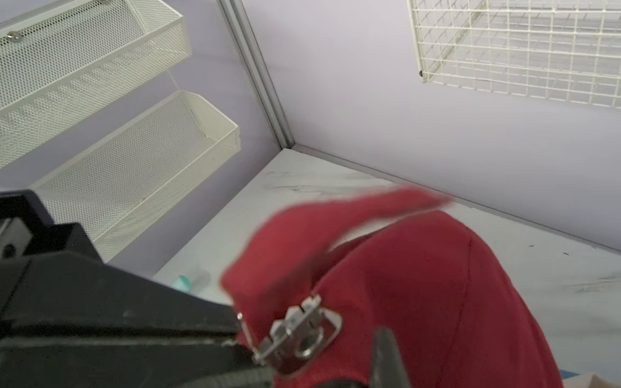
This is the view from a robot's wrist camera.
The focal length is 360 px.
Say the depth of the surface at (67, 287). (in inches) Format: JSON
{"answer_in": 4.3}
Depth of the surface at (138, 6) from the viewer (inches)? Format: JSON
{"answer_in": 20.8}
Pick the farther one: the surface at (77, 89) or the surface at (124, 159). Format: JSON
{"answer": "surface at (124, 159)"}
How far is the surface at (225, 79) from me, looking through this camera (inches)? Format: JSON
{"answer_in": 28.5}
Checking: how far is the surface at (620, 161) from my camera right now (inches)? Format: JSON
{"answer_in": 14.7}
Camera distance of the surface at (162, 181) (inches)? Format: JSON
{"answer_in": 26.0}
